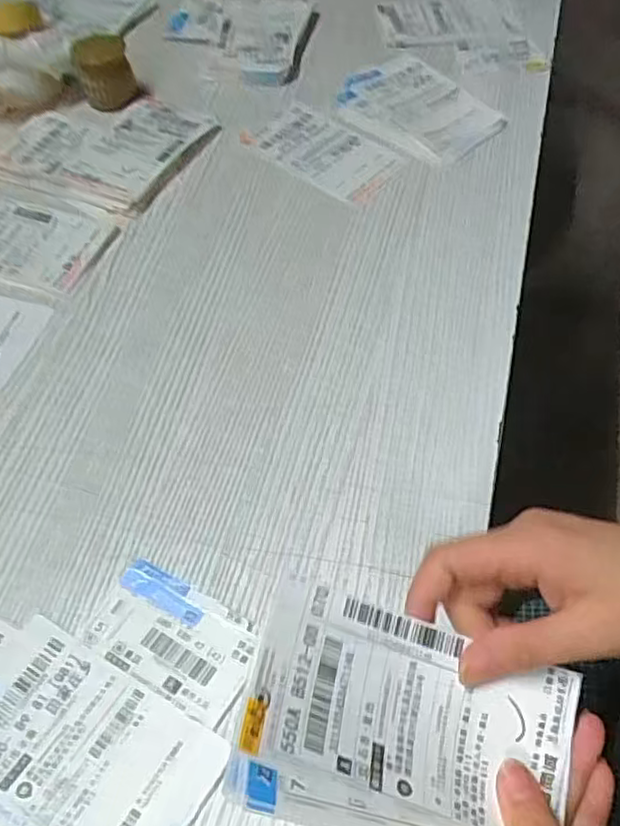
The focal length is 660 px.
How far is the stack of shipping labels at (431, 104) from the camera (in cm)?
57.6
